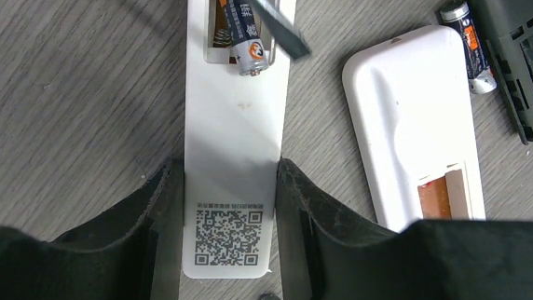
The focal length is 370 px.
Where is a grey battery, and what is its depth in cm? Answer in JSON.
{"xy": [456, 16], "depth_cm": 14.6}
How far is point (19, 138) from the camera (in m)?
0.138
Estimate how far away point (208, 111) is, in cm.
12.5
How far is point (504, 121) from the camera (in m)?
0.176
